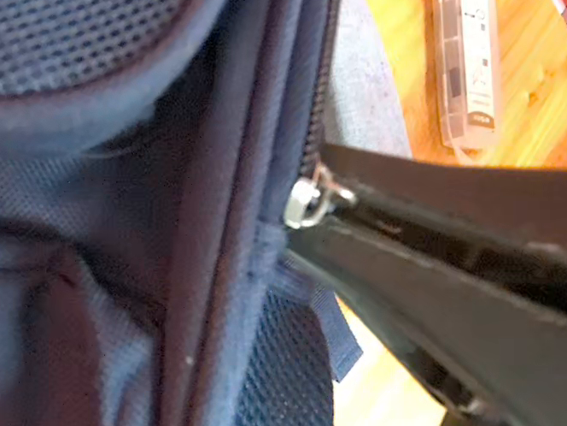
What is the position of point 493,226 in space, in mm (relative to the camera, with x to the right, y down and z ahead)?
(33, 3, 106)

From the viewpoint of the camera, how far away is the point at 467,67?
1.342ft

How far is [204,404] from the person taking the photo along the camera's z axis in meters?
0.08

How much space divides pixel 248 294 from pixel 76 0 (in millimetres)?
46

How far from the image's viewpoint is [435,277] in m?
0.10

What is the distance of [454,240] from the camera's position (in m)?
0.11

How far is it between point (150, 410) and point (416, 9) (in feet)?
1.23

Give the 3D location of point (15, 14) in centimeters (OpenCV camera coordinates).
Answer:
(-3.5, -2.5, 7.2)

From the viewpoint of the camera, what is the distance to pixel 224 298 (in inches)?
3.30

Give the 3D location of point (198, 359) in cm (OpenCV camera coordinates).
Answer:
(-1.3, 2.0, 8.3)

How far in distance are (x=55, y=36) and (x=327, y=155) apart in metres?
0.05

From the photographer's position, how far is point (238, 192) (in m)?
0.09

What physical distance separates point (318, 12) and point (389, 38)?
1.021 ft

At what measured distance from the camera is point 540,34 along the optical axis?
0.50 metres

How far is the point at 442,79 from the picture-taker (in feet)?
1.36

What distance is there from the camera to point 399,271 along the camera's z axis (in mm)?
107

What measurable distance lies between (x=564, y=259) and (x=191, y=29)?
68mm
